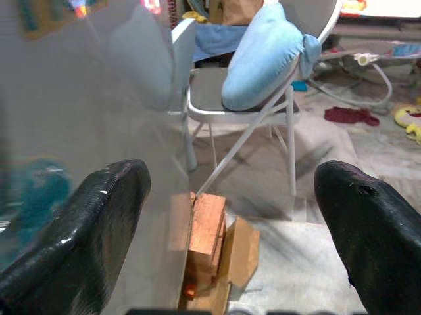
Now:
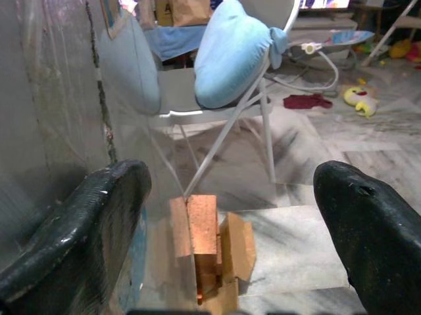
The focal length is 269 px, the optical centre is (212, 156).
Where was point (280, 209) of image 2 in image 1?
[294, 223]
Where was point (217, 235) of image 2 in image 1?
[218, 236]
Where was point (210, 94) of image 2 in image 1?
[232, 96]
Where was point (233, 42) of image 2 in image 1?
[264, 47]
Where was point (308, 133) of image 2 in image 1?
[344, 149]
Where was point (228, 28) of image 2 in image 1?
[264, 31]
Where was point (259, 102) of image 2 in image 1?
[285, 110]
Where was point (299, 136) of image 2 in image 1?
[333, 151]
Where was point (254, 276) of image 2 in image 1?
[251, 285]
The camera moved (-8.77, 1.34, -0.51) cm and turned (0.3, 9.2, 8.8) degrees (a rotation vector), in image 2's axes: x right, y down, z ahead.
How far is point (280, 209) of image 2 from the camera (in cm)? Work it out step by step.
Same point in image 1: (294, 223)
Lens distortion: small
Without the rotation = (294, 223) rotated by (-0.3, -9.2, -8.8) degrees = (258, 212)
Disparity in x = 258 - 280 = -22 px
Pixels from centre = 258 - 212 = 46 px
Depth = (focal length · move right - pixels from centre · move ahead) / disparity = (269 · (-8.77) - 46 · (-0.51)) / (-22) = (-2359.13 - (-23.46)) / (-22) = -2335.67 / (-22) = 106.2 cm
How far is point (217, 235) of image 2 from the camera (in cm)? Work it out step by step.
Same point in image 1: (218, 236)
Lens distortion: small
Without the rotation = (218, 236) rotated by (-0.3, -9.2, -8.8) degrees = (187, 239)
Disparity in x = 187 - 217 = -30 px
Pixels from centre = 187 - 212 = -25 px
Depth = (focal length · move right - pixels from centre · move ahead) / disparity = (269 · (-8.77) - (-25) · (-0.51)) / (-30) = (-2359.13 - 12.75) / (-30) = -2371.88 / (-30) = 79.1 cm
